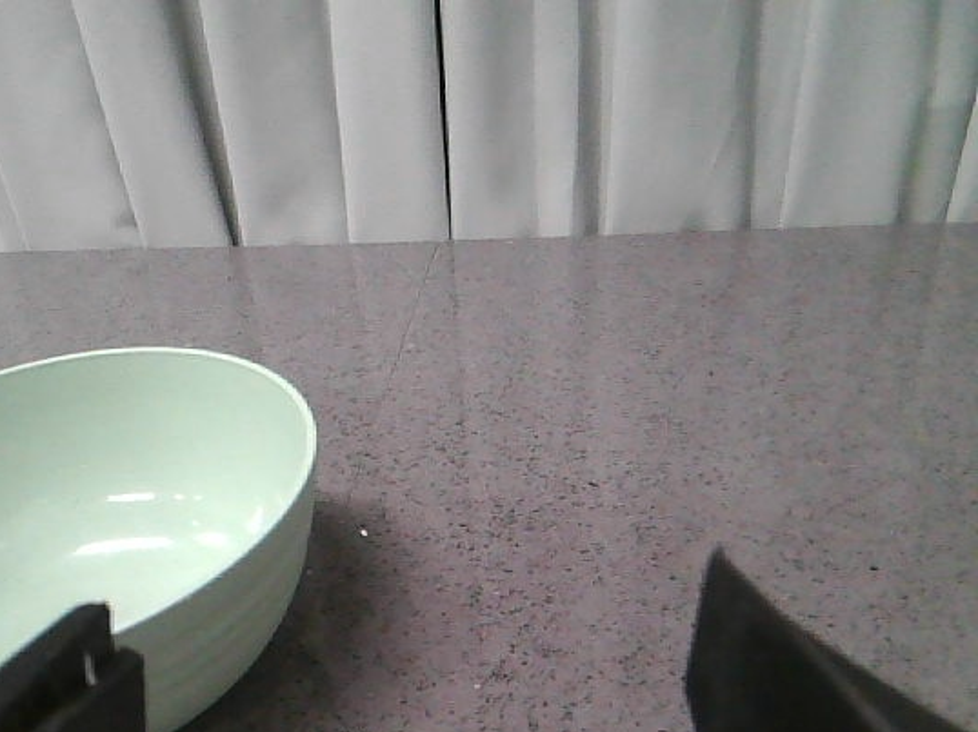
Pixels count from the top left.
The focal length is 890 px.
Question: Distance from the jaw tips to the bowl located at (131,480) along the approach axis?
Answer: 28 cm

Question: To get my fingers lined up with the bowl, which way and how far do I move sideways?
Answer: 13 cm to the left

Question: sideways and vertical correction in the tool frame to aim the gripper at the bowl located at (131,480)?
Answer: 13 cm to the left, then 11 cm down

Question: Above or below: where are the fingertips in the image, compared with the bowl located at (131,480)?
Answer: below

